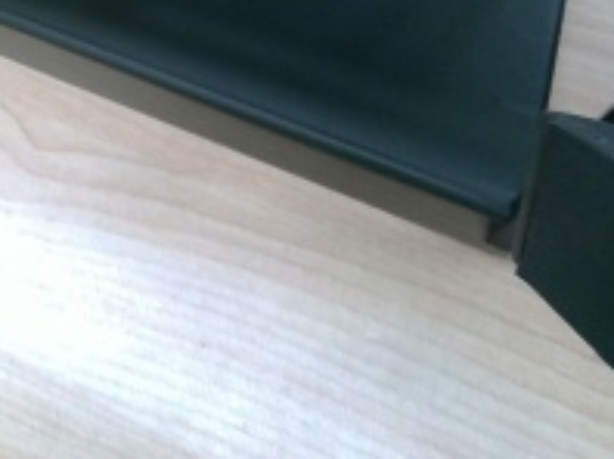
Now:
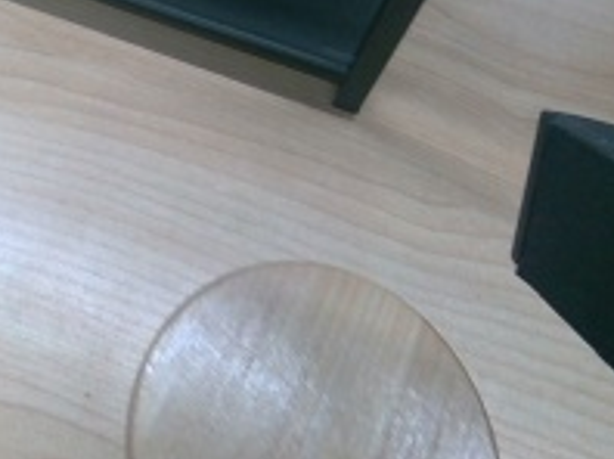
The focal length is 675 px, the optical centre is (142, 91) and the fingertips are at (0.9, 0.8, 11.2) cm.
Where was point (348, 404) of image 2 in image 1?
out of view
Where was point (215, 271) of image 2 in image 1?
[372, 434]
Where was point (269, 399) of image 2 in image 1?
out of view
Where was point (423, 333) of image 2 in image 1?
out of view
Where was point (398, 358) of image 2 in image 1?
out of view
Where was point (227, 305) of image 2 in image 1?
out of view
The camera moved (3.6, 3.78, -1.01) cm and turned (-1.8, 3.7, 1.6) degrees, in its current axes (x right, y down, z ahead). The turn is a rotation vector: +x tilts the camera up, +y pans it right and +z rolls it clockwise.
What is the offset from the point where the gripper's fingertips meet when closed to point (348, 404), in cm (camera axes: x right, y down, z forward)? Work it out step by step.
In image 1: out of view, so can't triangulate
Depth by eye ≈ 12.4 cm
Right of the camera = (x - centre x) × depth / focal length = (348 - 142) × 12.4 / 675 = 3.8 cm
Down from the camera = (y - centre y) × depth / focal length = (404 - 91) × 12.4 / 675 = 5.7 cm
Offset = (right, down, depth) - fingertips = (3.8, 5.7, 12.4) - (0.9, 0.8, 11.2) = (2.9, 4.9, 1.2) cm
Between the fingers? no
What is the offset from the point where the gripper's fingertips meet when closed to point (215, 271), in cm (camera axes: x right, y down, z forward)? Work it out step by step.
In image 1: (372, 434)
Lens distortion: small
Without the rotation = (372, 434) rotated by (1.8, -3.7, -1.6) degrees = (330, 396)
Disparity in y = 396 - 271 = 125 px
Pixels from centre = 396 - 91 = 305 px
Depth = (focal length × move down - pixels from centre × move ahead) / disparity = (675 × 3.78 - 305 × (-1.01)) / 125 = (2551.5 - (-308.05)) / 125 = 2859.55 / 125 = 22.9 cm
Right of the camera = (x - centre x) × depth / focal length = (215 - 142) × 22.9 / 675 = 2.5 cm
Down from the camera = (y - centre y) × depth / focal length = (271 - 91) × 22.9 / 675 = 6.1 cm
Offset = (right, down, depth) - fingertips = (2.5, 6.1, 22.9) - (0.9, 0.8, 11.2) = (1.6, 5.3, 11.7) cm
Between the fingers? no
